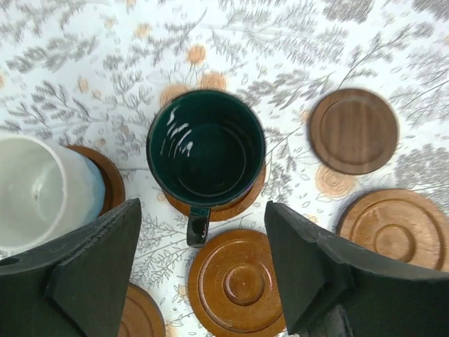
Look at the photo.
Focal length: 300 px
1. What depth does the camera see the dark green cup at (206, 140) at?
29.1 centimeters
